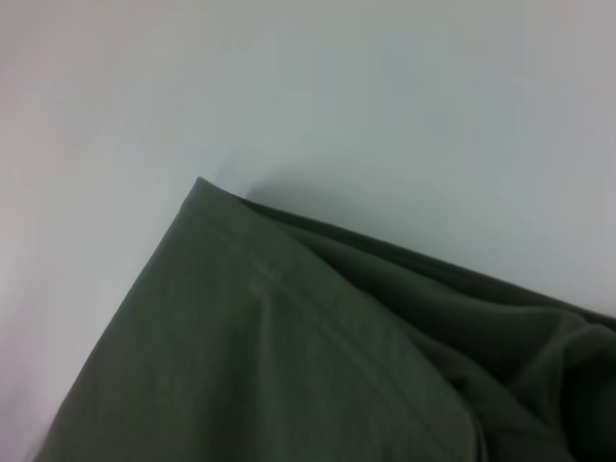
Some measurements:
> Which object lies further away from the lens, point (600,47) or point (180,154)?
point (180,154)
> Depth reading at point (554,287) in centimetres?
23.6
> i need the depth for point (72,219)
[centimetres]
43.5
> distance from camera to point (596,185) in centimetres?
24.1
> How far is point (344,5) from where the picture was taken in centimetres?
35.6
> Point (214,24) closer than 20 centimeters to the lens?
No.
> Give the 3D distance separating point (72,219) and point (554,287). [centimetres]
32.0
